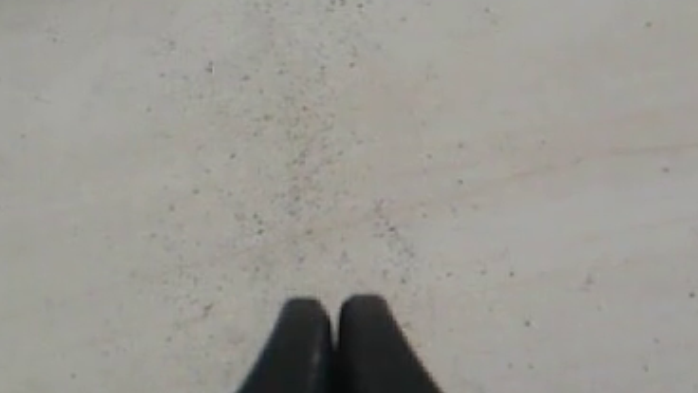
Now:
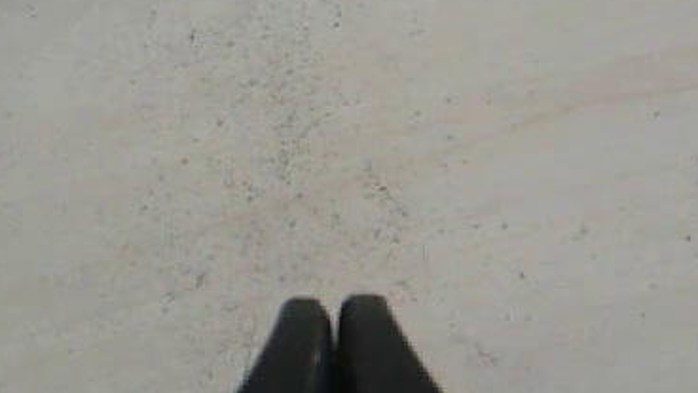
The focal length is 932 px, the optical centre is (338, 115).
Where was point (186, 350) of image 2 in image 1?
[190, 380]
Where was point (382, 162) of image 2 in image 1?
[392, 203]
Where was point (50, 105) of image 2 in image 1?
[64, 129]
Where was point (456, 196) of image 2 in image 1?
[464, 240]
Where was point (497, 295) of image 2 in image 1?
[502, 341]
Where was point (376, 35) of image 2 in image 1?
[391, 77]
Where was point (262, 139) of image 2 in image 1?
[274, 174]
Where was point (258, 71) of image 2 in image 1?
[273, 106]
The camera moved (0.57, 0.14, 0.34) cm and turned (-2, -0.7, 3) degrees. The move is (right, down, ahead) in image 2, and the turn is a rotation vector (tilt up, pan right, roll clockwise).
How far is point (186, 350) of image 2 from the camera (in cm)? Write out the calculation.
Same point in image 1: (190, 380)
Lens distortion: small
With the camera's turn undone = (190, 380) rotated by (2, 0.7, -3) degrees = (216, 352)
Disparity in x = 216 - 186 = 30 px
Pixels from centre = 216 - 338 = -122 px
Depth = (focal length * move right - pixels from centre * move ahead) / disparity = (932 * 0.57 - (-122) * 0.34) / 30 = (531.24 - (-41.48)) / 30 = 572.72 / 30 = 19.1 cm
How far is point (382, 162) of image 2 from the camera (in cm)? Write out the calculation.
Same point in image 1: (392, 203)
Lens distortion: small
With the camera's turn undone = (392, 203) rotated by (2, 0.7, -3) degrees = (407, 167)
Disparity in x = 407 - 382 = 25 px
Pixels from centre = 407 - 338 = 69 px
Depth = (focal length * move right - pixels from centre * move ahead) / disparity = (932 * 0.57 - 69 * 0.34) / 25 = (531.24 - 23.46) / 25 = 507.78 / 25 = 20.3 cm
